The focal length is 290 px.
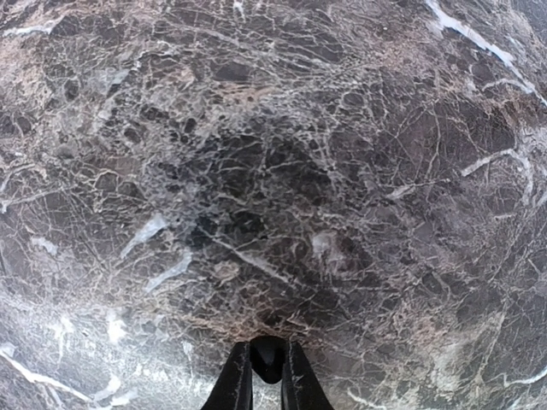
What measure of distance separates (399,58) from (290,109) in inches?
2.24

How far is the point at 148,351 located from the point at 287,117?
10.6cm

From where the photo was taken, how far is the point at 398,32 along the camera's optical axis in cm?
10.8

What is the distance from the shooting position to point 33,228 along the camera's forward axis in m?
0.099

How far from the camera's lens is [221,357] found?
10.3 centimetres

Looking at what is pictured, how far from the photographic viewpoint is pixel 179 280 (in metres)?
0.102

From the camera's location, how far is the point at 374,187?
106 mm

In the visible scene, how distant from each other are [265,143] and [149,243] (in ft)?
0.183

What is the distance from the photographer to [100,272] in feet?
0.330

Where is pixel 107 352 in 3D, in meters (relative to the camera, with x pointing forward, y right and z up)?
(0.100, -0.066, -0.062)

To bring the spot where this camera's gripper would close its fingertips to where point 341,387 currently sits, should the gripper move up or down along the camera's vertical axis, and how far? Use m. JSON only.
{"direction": "down", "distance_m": 0.025}

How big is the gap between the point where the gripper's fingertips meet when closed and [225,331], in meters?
0.019

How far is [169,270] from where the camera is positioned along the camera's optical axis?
10.2 cm

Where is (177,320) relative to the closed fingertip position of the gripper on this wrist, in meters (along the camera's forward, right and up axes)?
(0.008, -0.034, 0.008)

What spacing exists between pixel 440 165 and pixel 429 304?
0.059 meters

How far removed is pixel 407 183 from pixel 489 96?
0.237ft

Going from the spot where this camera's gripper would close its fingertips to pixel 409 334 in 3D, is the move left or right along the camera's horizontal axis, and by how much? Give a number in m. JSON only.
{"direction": "right", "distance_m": 0.061}

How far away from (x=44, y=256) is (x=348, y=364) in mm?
135

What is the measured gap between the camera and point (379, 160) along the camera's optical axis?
0.106 meters

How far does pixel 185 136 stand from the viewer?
0.337ft

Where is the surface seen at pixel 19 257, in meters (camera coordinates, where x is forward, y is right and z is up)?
(0.098, -0.111, -0.023)

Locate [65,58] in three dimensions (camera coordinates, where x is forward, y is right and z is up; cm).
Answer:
(10.0, -9.1, 6.7)
